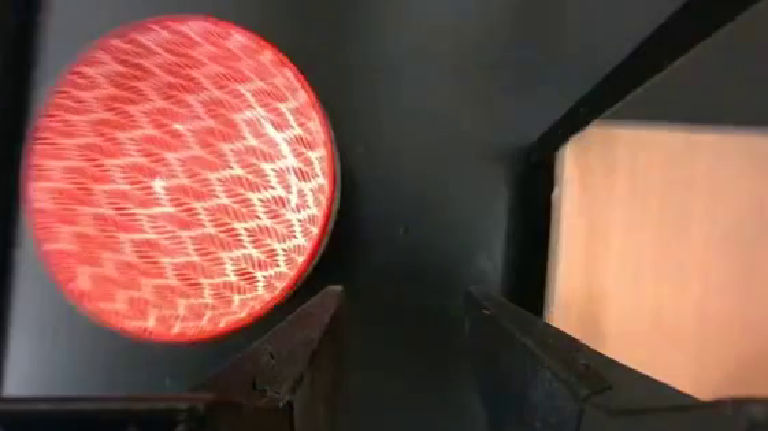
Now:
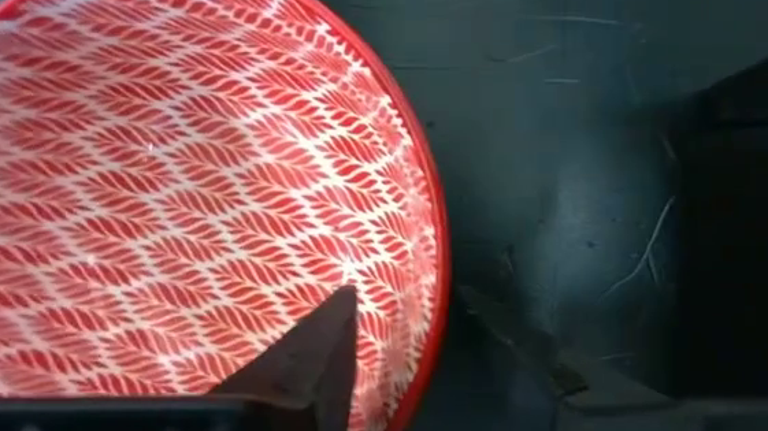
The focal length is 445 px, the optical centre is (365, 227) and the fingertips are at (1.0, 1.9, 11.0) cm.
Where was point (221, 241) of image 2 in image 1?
[213, 190]
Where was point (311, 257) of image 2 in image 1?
[269, 208]
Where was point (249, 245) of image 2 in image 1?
[231, 195]
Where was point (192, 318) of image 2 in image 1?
[186, 238]
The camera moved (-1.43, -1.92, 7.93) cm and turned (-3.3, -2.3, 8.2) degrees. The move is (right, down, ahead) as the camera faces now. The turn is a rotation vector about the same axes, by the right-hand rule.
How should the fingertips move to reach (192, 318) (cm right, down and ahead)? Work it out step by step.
Match in image 1: (186, 238)
Lens distortion: small
Corrected for the turn = (186, 238) rotated by (3.3, 2.3, -8.2) degrees = (208, 236)
Disparity in y = 236 − 318 = -82 px
Pixels from centre = 236 − 227 = 9 px
Depth = (focal length × move down − pixels from centre × move ahead) ÷ disparity = (445 × (-1.92) − 9 × 7.93) ÷ (-82) = (-854.4 − 71.37) ÷ (-82) = -925.77 ÷ (-82) = 11.3 cm
Right of the camera = (x − centre x) × depth ÷ focal length = (192 − 365) × 11.3 ÷ 445 = -4.4 cm
Down from the camera = (y − centre y) × depth ÷ focal length = (318 − 227) × 11.3 ÷ 445 = 2.3 cm
Offset = (right, down, depth) − fingertips = (-4.4, 2.3, 11.3) − (1.0, 1.9, 11.0) = (-5.4, 0.4, 0.3) cm
Is that point where the fingertips would close? no
